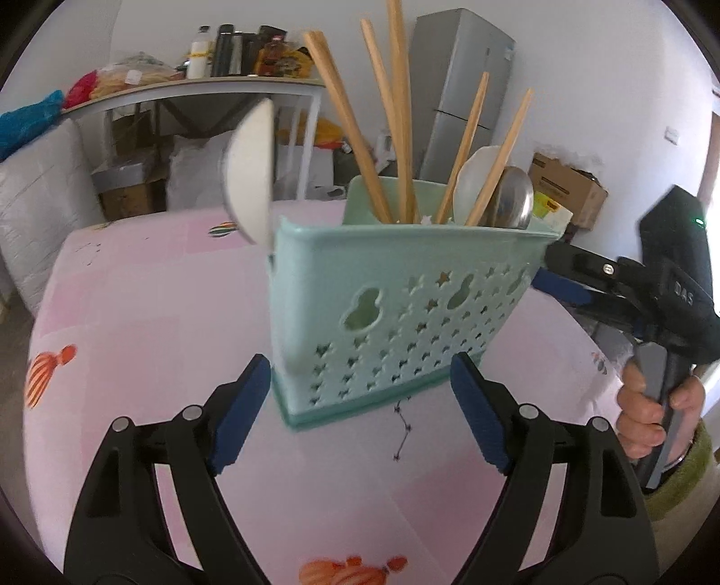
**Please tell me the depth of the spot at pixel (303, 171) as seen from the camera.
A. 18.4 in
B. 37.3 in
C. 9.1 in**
B. 37.3 in

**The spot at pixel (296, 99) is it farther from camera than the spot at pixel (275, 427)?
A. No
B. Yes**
B. Yes

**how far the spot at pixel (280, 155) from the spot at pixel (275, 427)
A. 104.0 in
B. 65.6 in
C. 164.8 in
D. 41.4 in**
B. 65.6 in

